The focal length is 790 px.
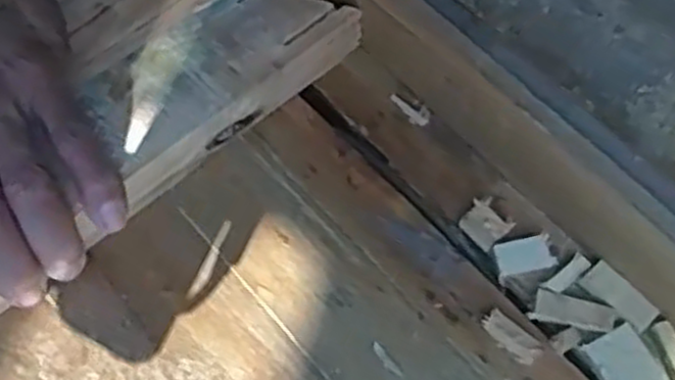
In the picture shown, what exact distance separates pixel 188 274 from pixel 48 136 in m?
0.083

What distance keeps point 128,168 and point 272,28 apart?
0.094m

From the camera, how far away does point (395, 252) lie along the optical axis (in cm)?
34.9

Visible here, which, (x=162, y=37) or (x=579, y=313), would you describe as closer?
(x=579, y=313)

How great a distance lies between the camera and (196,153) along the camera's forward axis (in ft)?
1.171

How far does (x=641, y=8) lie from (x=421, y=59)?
132mm

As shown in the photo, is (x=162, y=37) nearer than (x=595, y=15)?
Yes

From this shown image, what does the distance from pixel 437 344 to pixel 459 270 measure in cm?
3.5

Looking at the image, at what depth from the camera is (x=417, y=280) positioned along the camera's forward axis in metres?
0.343

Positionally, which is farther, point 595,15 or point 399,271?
point 595,15

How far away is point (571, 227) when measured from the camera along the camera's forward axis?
13.49 inches

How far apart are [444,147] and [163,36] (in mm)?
139

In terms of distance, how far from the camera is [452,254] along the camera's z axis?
34.8 cm

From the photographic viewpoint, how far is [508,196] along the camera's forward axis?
0.358m

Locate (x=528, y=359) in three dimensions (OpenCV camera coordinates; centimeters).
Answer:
(7.8, 6.9, 32.3)

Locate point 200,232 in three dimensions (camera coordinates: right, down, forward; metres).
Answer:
(-0.062, 0.019, 0.354)

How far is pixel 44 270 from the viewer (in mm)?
317

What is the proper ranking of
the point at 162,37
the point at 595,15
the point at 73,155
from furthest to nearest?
the point at 595,15, the point at 162,37, the point at 73,155

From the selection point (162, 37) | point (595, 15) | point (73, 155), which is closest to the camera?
point (73, 155)

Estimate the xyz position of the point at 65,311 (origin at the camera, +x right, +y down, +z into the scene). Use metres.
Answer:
(-0.118, 0.052, 0.338)

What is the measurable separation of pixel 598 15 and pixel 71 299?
0.289 meters

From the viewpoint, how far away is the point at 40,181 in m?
0.308

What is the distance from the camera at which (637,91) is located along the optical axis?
0.382m
